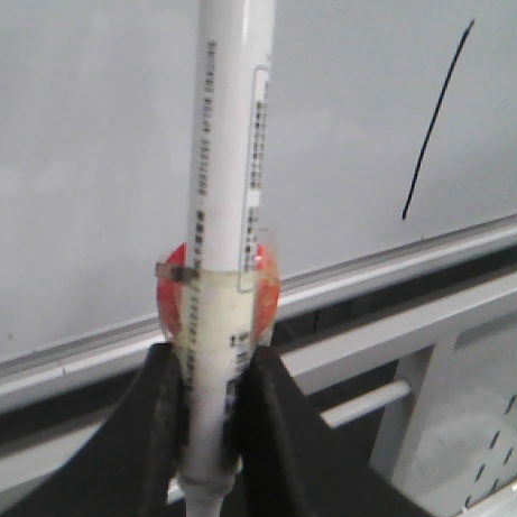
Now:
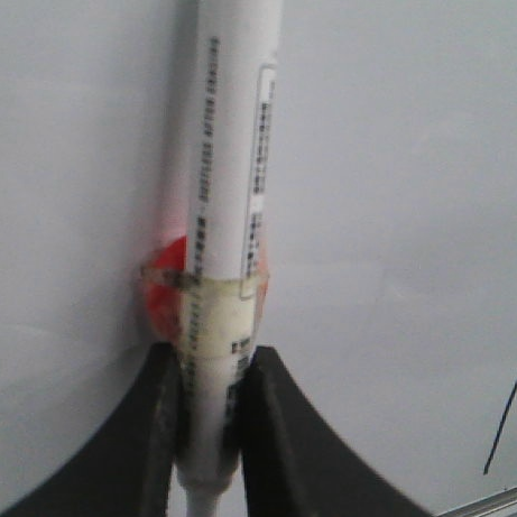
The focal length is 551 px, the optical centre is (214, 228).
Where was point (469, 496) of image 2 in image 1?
[389, 240]
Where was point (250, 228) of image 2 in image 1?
moved
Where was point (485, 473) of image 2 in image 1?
[403, 218]
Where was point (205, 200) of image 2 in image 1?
moved
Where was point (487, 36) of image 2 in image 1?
out of view
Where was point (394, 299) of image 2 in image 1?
[310, 27]
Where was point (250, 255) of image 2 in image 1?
moved
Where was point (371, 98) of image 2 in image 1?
out of view
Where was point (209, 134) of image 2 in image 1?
moved
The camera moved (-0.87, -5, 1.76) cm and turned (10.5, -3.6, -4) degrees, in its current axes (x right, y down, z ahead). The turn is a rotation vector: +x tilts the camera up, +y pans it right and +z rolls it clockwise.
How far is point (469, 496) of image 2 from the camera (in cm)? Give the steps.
In image 1: (389, 240)
Lens distortion: small
With the camera's turn undone = (389, 240) rotated by (-10.5, 3.6, 4) degrees = (428, 358)
Disparity in y = 358 - 496 = -138 px
Pixels from centre = 358 - 228 = 130 px
Depth = (focal length * move down - pixels from centre * move ahead) / disparity = (551 * (-5) - 130 * 1.76) / (-138) = (-2755 - 228.8) / (-138) = -2983.8 / (-138) = 21.6 cm
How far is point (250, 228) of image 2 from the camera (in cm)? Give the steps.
In image 1: it moved, so can't triangulate
Depth ~ 10.4 cm
